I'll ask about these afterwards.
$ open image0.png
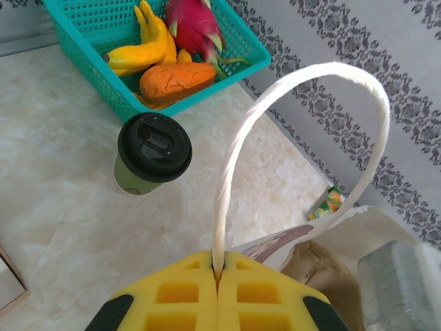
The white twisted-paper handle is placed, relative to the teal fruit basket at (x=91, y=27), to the right in this shot.
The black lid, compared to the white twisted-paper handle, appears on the left side in the image.
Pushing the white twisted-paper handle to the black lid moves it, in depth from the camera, farther
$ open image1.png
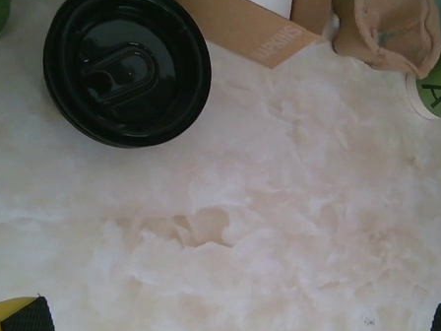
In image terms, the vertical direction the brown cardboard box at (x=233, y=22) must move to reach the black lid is down.
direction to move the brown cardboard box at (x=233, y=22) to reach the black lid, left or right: left
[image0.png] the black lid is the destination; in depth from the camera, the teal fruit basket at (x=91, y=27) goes closer
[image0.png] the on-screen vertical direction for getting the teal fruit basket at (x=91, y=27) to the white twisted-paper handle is down
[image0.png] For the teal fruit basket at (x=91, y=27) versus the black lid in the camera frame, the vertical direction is up.
